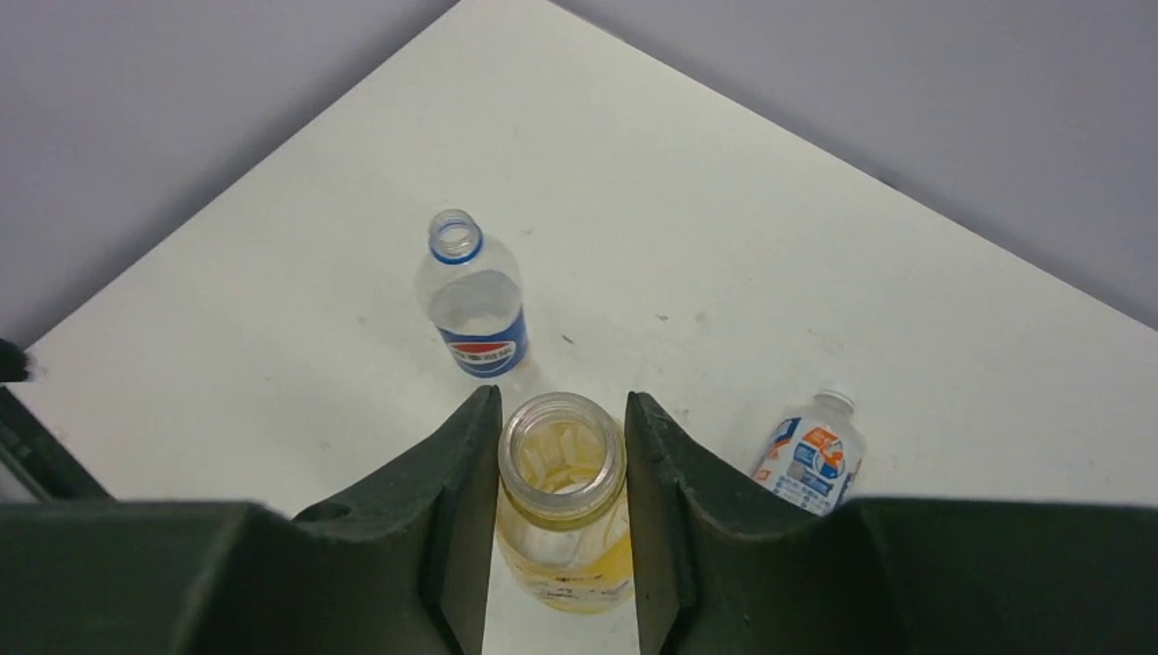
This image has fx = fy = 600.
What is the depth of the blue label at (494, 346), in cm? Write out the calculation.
Physical size ≈ 5.5 cm
Endpoints: (453, 356), (526, 339)
Size in pixels = √((526 - 453)² + (356 - 339)²) = 75 px
Depth = focal length × physical size / size in pixels = 600 × 5.5 / 75 = 44.0 cm
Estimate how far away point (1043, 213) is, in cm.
55.1
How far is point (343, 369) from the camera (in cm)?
53.9
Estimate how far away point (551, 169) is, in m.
0.637
